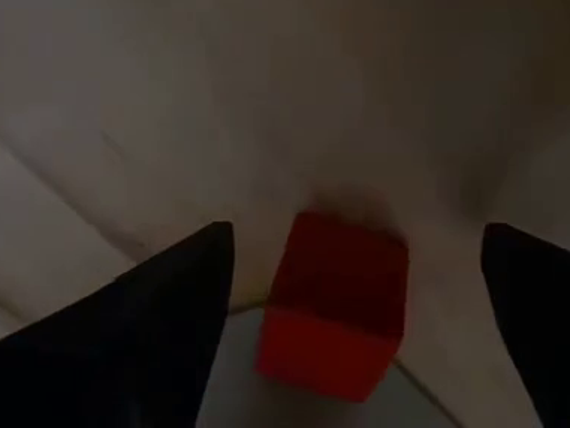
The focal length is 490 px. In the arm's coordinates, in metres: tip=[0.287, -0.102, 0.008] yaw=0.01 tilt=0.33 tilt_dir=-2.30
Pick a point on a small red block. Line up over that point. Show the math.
Small red block: at (335, 301)
Where the gripper would land: (372, 209)
Gap right in the picture ≈ -0.005 m
Gap up in the picture ≈ -0.006 m
Picture right, in the arm's axes = (cos(yaw), sin(yaw)) = (cos(0.01), sin(0.01)) = (1.000, 0.010)
Picture up, in the arm's axes = (-sin(yaw), cos(yaw)) = (-0.010, 1.000)
Move = gap right × picture right + gap up × picture up = -0.005 × (1.000, 0.010) + (-0.006) × (-0.010, 1.000) = (-0.005, -0.006) m
New position = tip + move = (0.287, -0.102) + (-0.005, -0.006) = (0.282, -0.108) m
Length of the move = √((-0.005)² + (-0.006)²) = 0.008 m
Lined up to begin with (within 0.02 m)? 0.008 < 0.02, so yes
